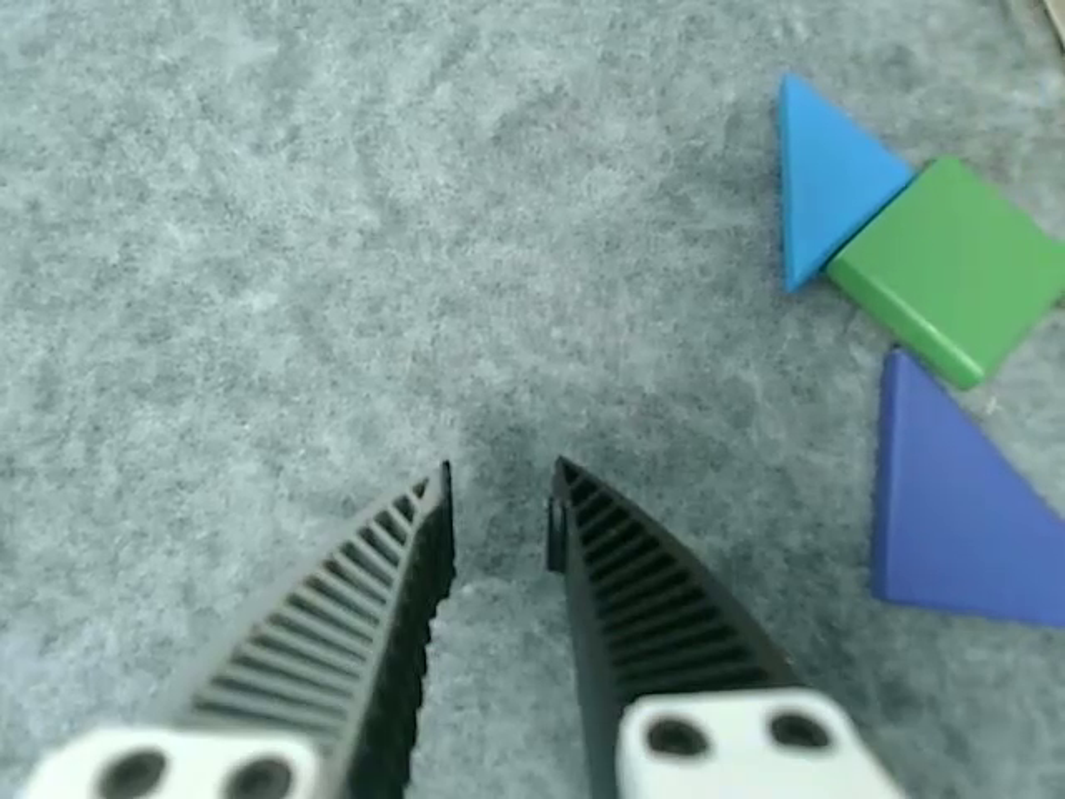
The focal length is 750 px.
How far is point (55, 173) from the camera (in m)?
0.175
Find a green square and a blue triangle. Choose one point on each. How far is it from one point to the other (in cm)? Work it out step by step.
Green square: at (952, 267), depth ≈ 14.4 cm
Blue triangle: at (967, 541), depth ≈ 13.6 cm
Gap in the image plane ≈ 5.1 cm
Depth gap = 14.4 − 13.6 = 0.8 cm
Distance = √(gap in the image plane² + depth gap²) = √(5.1² + 0.8²) = 5.2 cm
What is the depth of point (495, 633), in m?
0.147
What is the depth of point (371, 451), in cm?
15.6
